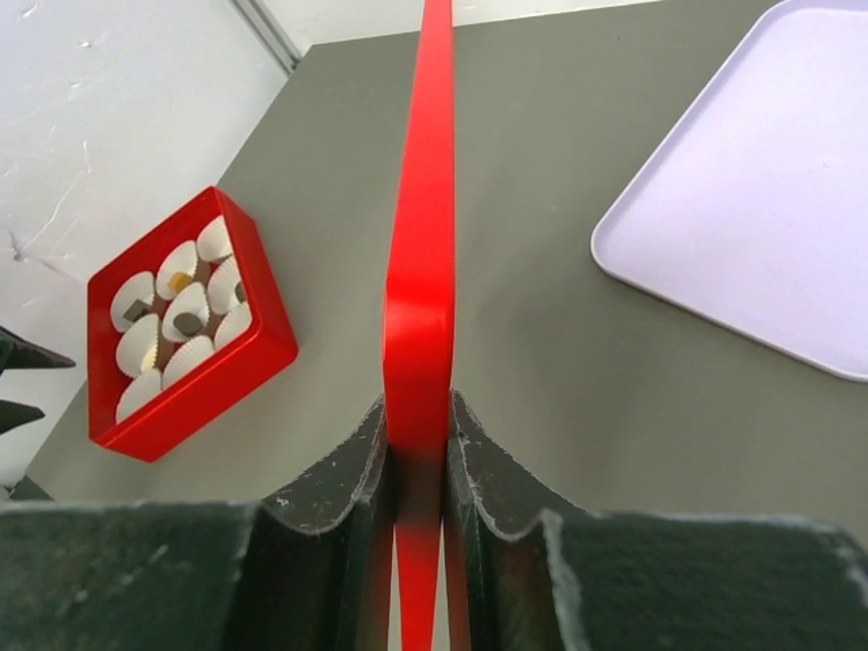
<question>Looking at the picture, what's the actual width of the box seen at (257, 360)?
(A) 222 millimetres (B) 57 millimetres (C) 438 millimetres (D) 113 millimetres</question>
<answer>(A)</answer>
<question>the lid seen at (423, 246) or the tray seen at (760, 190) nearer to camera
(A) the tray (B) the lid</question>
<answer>(B)</answer>
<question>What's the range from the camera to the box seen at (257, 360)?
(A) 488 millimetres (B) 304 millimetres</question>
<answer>(A)</answer>
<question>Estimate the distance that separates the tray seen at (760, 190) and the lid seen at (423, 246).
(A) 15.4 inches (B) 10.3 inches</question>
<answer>(A)</answer>
